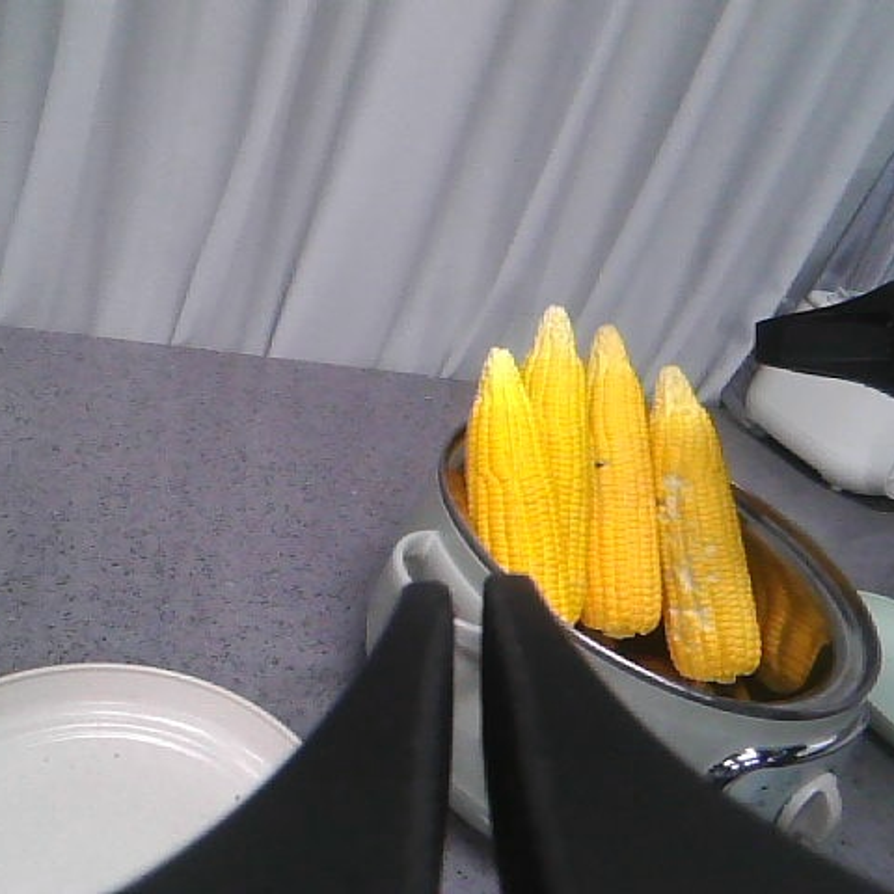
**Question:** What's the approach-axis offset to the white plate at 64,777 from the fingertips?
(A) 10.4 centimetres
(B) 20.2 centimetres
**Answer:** B

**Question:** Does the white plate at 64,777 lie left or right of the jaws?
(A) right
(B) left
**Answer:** B

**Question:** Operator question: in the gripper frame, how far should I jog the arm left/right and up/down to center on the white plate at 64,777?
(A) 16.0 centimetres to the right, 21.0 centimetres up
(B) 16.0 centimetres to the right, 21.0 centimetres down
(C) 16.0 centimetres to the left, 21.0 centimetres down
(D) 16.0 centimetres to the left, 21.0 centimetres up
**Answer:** C

